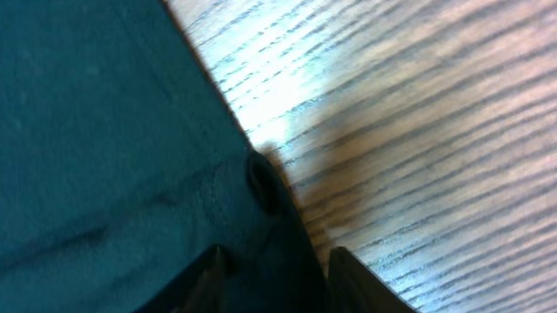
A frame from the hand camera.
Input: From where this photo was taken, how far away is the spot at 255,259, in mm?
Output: approx. 115 millimeters
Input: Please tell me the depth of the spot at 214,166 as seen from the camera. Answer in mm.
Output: approx. 114 millimeters
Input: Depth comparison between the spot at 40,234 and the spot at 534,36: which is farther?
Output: the spot at 40,234
